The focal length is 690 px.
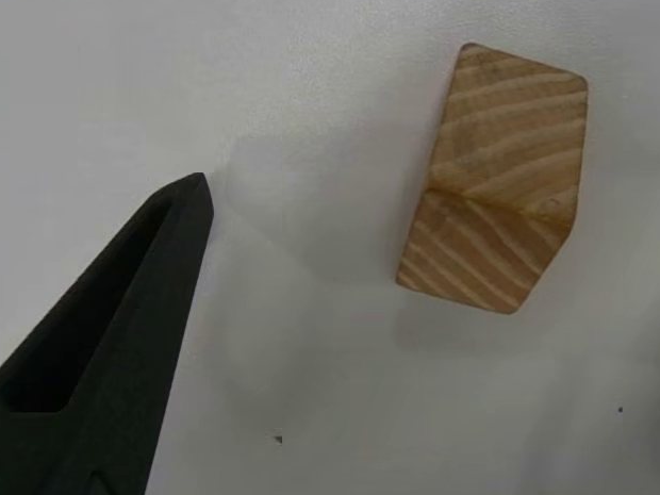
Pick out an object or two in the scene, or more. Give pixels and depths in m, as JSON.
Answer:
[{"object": "triangular wedge", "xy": [497, 178], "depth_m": 0.106}]

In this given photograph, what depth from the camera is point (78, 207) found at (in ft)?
0.463

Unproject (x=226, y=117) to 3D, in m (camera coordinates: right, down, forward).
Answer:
(-0.019, -0.025, 0.132)

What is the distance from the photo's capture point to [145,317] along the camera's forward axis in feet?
0.309

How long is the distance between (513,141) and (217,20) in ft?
0.193

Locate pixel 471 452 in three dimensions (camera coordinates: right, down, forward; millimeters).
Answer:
(29, 42, 140)

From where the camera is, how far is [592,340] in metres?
0.131

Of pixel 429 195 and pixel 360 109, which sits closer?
pixel 429 195

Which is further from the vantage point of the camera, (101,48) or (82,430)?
(101,48)

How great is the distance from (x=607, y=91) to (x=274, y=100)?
0.062 metres

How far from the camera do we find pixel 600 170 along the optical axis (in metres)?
0.123

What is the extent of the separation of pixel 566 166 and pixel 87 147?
9.0cm

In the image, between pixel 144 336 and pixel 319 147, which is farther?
pixel 319 147

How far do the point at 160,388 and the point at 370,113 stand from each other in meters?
0.061

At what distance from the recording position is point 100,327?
0.094 m

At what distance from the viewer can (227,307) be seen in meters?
0.141

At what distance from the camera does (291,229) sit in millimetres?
135

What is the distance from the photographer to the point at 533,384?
13.5 centimetres
